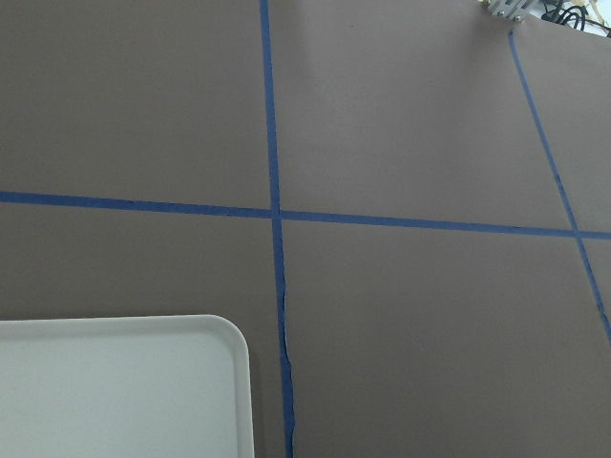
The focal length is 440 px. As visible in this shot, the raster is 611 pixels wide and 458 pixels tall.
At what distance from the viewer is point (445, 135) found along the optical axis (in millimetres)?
566

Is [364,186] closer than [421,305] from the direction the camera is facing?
No

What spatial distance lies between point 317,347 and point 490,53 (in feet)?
1.73

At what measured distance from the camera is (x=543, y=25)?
2.443ft

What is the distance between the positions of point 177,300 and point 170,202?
9.3cm

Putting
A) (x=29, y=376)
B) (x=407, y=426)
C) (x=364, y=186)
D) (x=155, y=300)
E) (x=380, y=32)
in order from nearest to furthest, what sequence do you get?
(x=29, y=376) < (x=155, y=300) < (x=407, y=426) < (x=364, y=186) < (x=380, y=32)

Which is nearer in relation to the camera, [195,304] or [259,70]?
[195,304]

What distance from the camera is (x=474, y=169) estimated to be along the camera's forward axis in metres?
0.56

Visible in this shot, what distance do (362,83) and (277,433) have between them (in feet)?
1.34

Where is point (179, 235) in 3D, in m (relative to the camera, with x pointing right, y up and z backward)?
(-0.116, -0.003, -0.405)

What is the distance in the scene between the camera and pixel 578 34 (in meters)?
0.77

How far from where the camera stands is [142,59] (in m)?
0.46

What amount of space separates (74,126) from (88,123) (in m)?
0.01

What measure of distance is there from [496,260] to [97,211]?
0.42 metres

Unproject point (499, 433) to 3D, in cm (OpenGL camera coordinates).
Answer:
(18.8, -19.6, -42.9)

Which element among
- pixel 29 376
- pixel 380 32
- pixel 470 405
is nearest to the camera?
pixel 29 376

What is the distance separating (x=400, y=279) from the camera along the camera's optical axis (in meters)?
0.46

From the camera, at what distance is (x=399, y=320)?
17.44 inches

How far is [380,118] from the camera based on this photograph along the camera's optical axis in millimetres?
542

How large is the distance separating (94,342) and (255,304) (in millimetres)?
133

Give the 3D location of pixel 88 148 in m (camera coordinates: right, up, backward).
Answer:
(-0.201, 0.077, -0.409)

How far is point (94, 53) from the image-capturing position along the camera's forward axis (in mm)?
449
